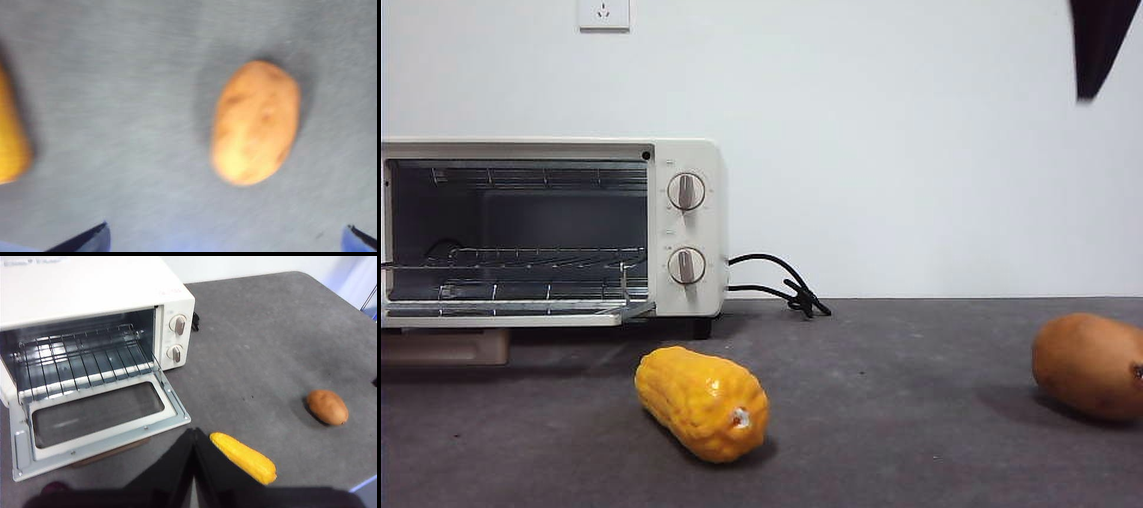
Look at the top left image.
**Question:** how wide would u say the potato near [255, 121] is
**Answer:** 7 cm

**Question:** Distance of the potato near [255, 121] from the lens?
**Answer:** 25 cm

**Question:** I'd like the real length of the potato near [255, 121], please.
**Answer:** 10 cm

